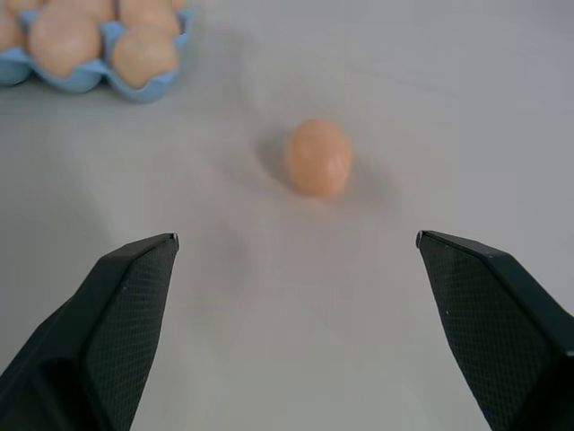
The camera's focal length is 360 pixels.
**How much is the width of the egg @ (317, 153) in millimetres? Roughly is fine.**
~40 millimeters

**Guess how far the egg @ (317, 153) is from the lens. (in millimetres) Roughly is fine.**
~206 millimeters

